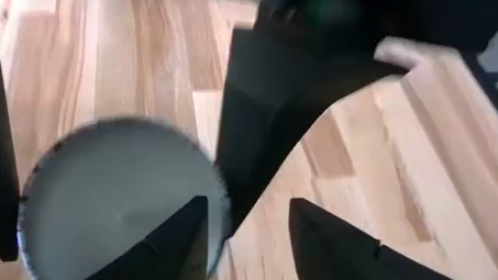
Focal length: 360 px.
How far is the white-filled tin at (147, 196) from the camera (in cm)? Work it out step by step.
True size: about 5.6 cm
Endpoints: (20, 206), (226, 190)
Apparent size = sqrt((226 - 20)^2 + (206 - 190)^2) = 207 px
Distance from the camera = focal length * true size / apparent size = 360 * 5.6 / 207 = 9.7 cm
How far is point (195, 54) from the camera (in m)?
0.363
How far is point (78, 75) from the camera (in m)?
0.331
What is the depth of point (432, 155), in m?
0.331
